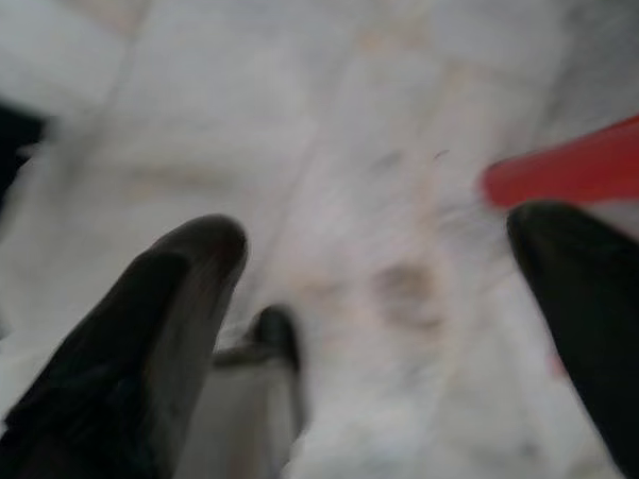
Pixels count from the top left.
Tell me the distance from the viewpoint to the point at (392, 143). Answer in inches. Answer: 25.1 inches.
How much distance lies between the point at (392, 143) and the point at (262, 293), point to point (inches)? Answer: 11.8 inches.
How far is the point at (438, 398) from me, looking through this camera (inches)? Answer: 25.2 inches.
